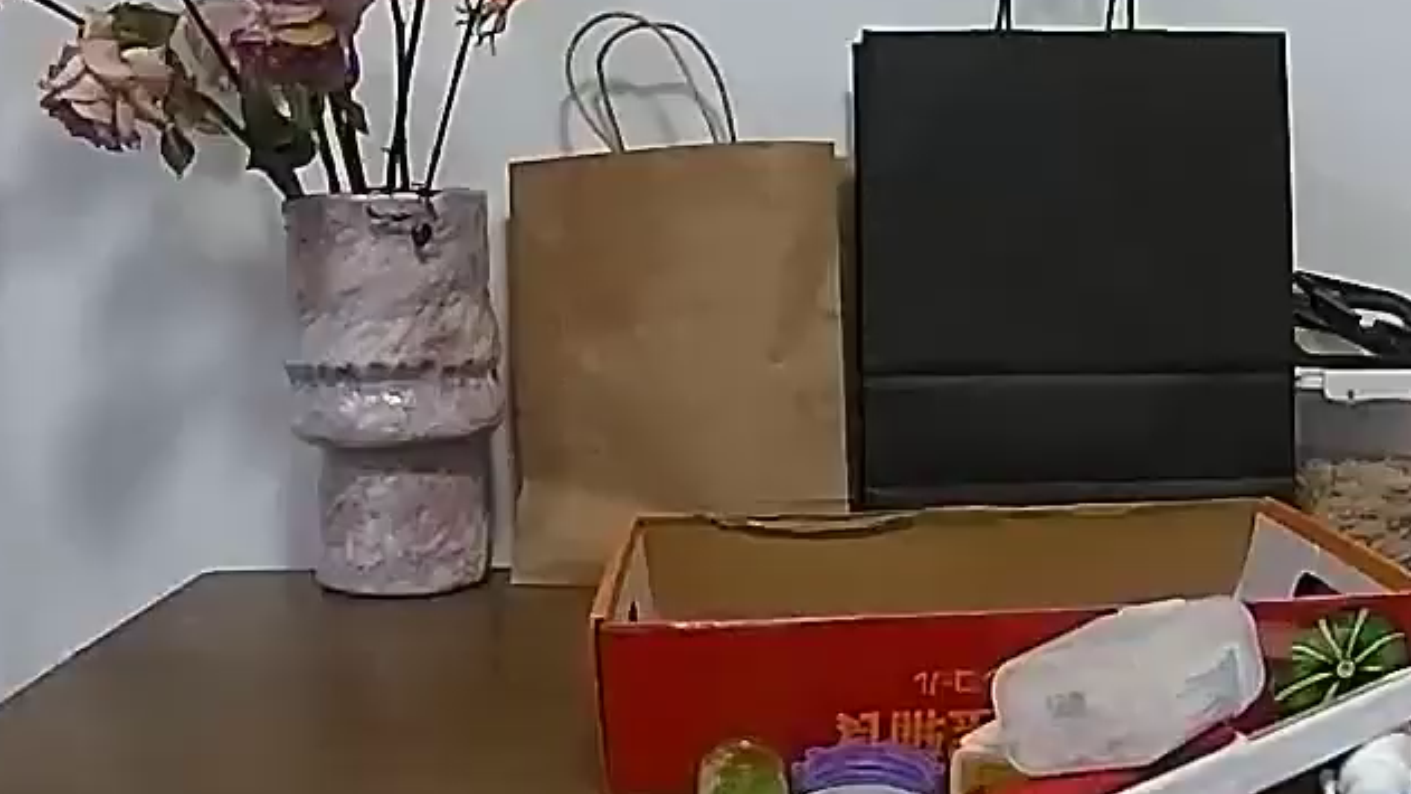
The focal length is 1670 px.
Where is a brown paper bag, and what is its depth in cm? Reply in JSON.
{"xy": [680, 354], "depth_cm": 99.3}
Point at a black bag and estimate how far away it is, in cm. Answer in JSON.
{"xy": [1072, 265], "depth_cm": 93.8}
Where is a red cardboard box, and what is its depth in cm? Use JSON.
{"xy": [792, 701], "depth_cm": 61.4}
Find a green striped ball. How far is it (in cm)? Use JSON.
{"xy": [1347, 660], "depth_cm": 61.8}
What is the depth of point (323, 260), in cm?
93.9
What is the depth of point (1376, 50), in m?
1.02
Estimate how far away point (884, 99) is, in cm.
93.6
